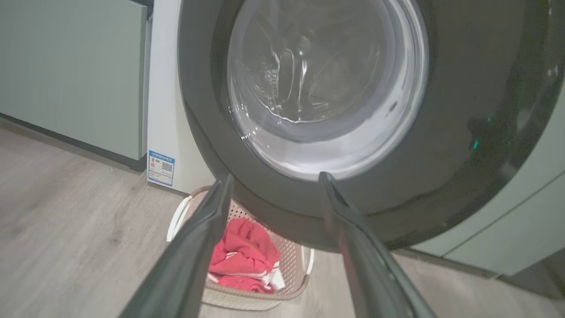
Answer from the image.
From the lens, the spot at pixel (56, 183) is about 56cm away.
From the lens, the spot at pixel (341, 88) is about 45cm away.
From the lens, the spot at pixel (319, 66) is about 43cm away.
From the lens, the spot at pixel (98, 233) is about 51cm away.
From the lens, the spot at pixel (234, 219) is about 58cm away.
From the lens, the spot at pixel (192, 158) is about 57cm away.
